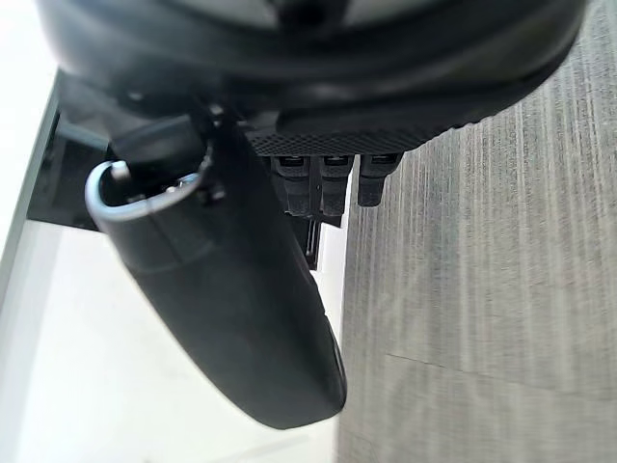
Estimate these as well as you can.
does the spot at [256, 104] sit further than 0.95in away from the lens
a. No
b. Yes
b. Yes

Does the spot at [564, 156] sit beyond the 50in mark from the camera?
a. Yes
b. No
b. No

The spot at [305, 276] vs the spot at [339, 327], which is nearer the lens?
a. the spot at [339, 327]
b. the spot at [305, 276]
b. the spot at [305, 276]

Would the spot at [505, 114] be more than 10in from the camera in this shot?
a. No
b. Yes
b. Yes

